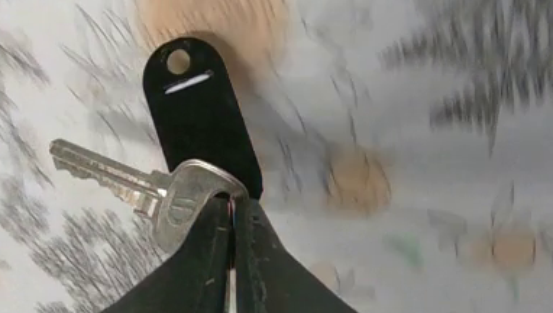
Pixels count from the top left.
<question>Does the black plastic tag @ (200, 116) sit beyond the 9 cm mark from the camera?</question>
<answer>yes</answer>
<question>Work out how far the surface at (28, 29) is from the camera's viewpoint.</question>
<answer>~16.9 cm</answer>
<question>Can you tell how far the surface at (395, 51) is from the camera?</question>
<answer>~15.4 cm</answer>
<question>For this photo, is the surface at (90, 103) or the surface at (526, 41) closer to the camera?</question>
<answer>the surface at (526, 41)</answer>
<question>Give me the range from the camera to the surface at (278, 5).</question>
<answer>~15.5 cm</answer>
<question>The surface at (390, 216) is how far from the camera?</question>
<answer>~17.0 cm</answer>
<question>please estimate depth for the surface at (22, 241)</question>
<answer>~19.5 cm</answer>
